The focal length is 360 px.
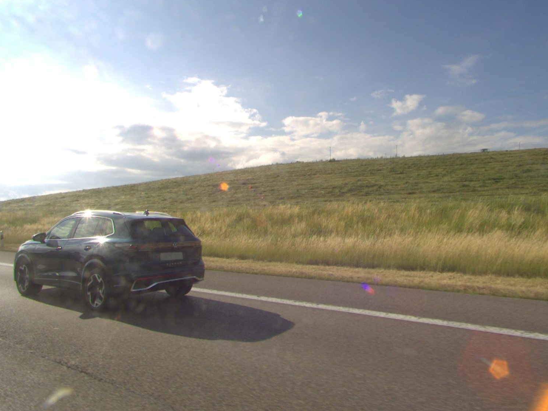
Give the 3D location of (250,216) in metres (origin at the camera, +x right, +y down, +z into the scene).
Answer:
(-1.89, 0.88, 30.03)

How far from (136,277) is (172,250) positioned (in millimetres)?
654

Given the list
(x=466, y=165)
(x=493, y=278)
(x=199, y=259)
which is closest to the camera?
(x=199, y=259)

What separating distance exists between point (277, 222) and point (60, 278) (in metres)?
18.7

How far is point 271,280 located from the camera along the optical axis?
9448mm

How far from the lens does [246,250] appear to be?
15720mm

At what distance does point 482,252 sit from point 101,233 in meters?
10.3

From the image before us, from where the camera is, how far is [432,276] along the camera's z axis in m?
9.98

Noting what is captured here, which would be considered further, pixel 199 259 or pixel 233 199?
pixel 233 199

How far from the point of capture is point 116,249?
586 cm

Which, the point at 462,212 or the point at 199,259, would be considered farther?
the point at 462,212

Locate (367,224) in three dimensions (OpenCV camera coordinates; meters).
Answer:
(5.64, 1.13, 21.64)

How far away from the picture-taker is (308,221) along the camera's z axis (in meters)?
24.9

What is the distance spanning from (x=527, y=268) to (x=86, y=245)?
35.1 ft

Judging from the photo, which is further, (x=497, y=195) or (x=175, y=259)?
(x=497, y=195)

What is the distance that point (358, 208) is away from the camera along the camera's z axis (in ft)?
92.0

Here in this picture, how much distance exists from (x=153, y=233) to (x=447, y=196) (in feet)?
97.4

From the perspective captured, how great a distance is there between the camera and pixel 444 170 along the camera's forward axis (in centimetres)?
4842

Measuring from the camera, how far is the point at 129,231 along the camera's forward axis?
19.4ft

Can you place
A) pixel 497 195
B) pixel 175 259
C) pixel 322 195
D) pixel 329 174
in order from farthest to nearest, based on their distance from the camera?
pixel 329 174
pixel 322 195
pixel 497 195
pixel 175 259

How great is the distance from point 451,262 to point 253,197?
36.8 metres

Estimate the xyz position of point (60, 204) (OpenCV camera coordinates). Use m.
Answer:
(-40.32, -0.25, 70.52)

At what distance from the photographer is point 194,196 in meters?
54.4
